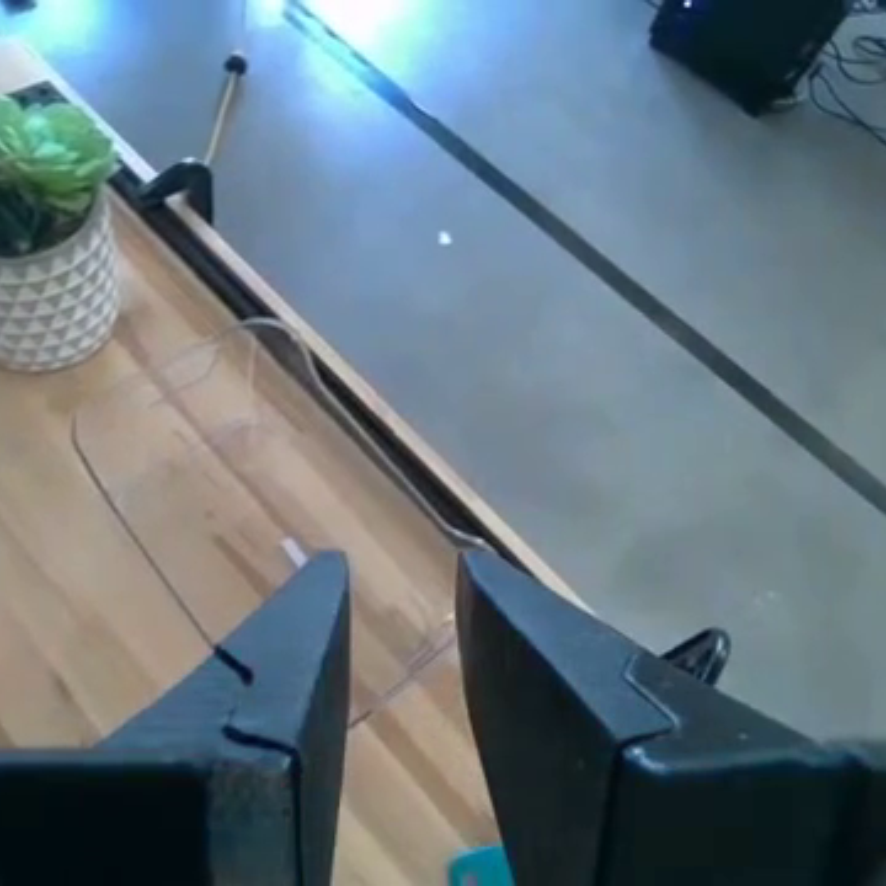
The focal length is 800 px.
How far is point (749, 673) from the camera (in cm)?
150.3
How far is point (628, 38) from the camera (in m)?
2.641
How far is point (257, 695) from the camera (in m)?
0.066
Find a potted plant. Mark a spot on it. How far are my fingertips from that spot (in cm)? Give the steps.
Where the fingertips would meet: pixel (412, 580), depth: about 10.9 cm
Potted plant: pixel (11, 171), depth: about 51.0 cm
Forward = object depth - fingertip depth = 51.0 - 10.9 = 40.1 cm
Right of the fingertips: about -21.9 cm
Down from the fingertips: about -19.4 cm
Distance = sqrt(forward^2 + right^2 + down^2) = sqrt(40.1^2 + (-21.9)^2 + (-19.4)^2) = 49.6 cm
